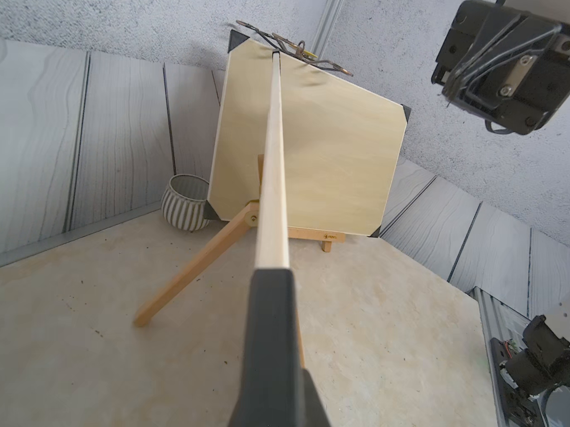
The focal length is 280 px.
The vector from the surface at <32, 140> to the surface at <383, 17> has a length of 82.7 cm.
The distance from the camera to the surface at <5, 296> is 30.4 cm.
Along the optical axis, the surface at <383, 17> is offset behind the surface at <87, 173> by 34.9 cm.
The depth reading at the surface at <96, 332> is 31.8 cm.
